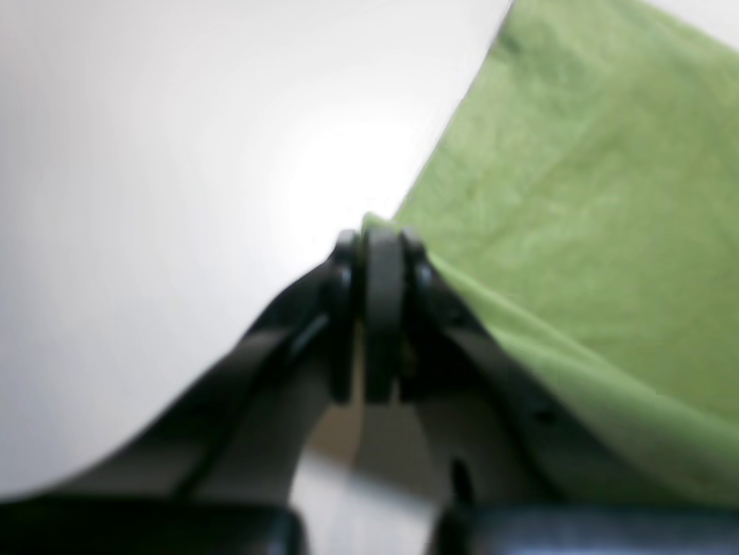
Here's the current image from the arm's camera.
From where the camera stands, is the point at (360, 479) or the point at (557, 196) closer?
the point at (360, 479)
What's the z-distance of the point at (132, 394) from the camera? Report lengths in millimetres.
about 162 millimetres
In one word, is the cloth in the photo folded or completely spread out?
Folded
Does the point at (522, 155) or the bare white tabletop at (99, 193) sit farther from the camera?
the point at (522, 155)
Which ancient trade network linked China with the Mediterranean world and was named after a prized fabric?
It was the Silk Road.
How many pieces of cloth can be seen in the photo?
Just one
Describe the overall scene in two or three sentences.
A dark gripper reaches in from the bottom of the view and seems to be holding the edge of a green cloth. The cloth extends to the right over a plain, pale surface. The gripper is blurry, and the left side of the surface is empty.
